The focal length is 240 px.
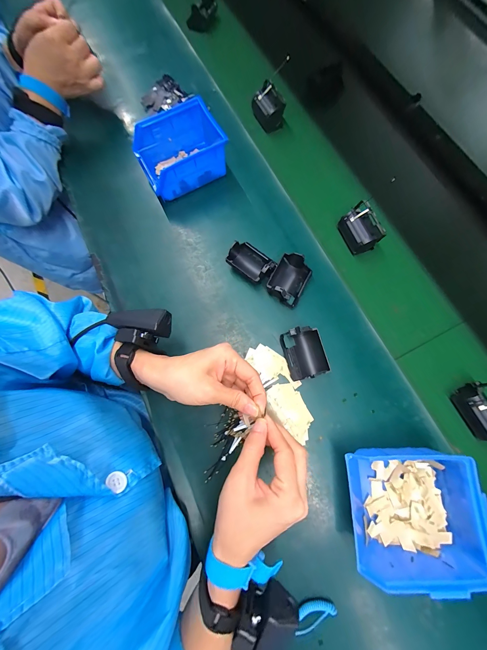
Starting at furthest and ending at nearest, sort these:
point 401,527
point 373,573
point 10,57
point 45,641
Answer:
point 10,57 > point 401,527 > point 373,573 > point 45,641

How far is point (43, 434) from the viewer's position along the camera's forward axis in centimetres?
21.7

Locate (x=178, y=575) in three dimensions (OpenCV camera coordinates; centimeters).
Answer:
(-6.7, 25.7, 24.8)

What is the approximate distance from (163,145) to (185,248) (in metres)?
0.193

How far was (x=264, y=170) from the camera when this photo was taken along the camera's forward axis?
447 mm

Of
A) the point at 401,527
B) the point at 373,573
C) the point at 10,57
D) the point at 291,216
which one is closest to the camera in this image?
the point at 373,573

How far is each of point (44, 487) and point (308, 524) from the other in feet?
0.992

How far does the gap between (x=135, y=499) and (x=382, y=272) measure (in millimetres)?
453

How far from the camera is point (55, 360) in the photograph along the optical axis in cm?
25.7

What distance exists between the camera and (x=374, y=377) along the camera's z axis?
0.354m

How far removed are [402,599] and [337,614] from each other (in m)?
0.084

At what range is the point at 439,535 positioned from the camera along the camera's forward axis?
0.958 feet

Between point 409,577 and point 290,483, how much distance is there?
19.2 centimetres

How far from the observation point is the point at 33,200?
44.2cm

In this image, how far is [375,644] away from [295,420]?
263mm

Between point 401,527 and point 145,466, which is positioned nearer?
point 145,466

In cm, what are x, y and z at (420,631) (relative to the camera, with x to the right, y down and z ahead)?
(21.0, 36.3, 28.7)

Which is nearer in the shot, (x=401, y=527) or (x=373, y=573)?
(x=373, y=573)

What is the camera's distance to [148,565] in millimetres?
240

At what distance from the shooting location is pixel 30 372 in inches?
9.54

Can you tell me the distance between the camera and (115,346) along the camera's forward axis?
0.925ft

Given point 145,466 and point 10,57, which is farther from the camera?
point 10,57

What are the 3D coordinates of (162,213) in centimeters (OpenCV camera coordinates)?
(-14.7, -20.2, 44.0)
